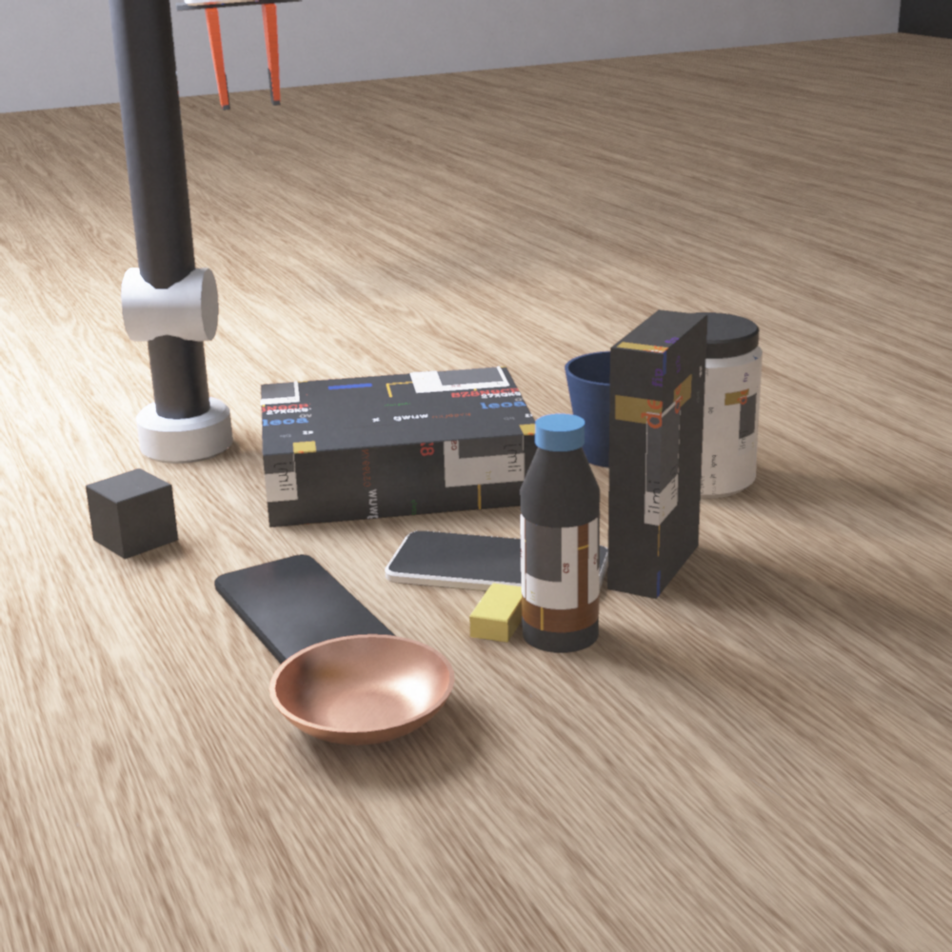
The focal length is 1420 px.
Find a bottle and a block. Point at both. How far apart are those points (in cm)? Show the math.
Bottle: at (560, 540), depth ≈ 87.2 cm
Block: at (497, 613), depth ≈ 91.9 cm
Gap across the image ≈ 6.2 cm
Depth gap = 91.9 - 87.2 = 4.7 cm
Straight-line distance = sqrt(gap across the image^2 + depth gap^2) = sqrt(6.2^2 + 4.7^2) = 7.8 cm
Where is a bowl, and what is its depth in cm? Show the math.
Location: (362, 688)
Edge pixels: (269, 690), (451, 690)
Apparent size = 451 - 269 = 182 px
Actual size ≈ 10.5 cm
Depth = focal length * actual size / apparent size = 1420 * 10.5 / 182 = 81.9 cm
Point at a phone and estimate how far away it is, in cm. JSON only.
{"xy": [295, 604], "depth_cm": 95.4}
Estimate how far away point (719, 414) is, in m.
1.082
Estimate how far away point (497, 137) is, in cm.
261.6
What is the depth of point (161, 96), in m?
1.112
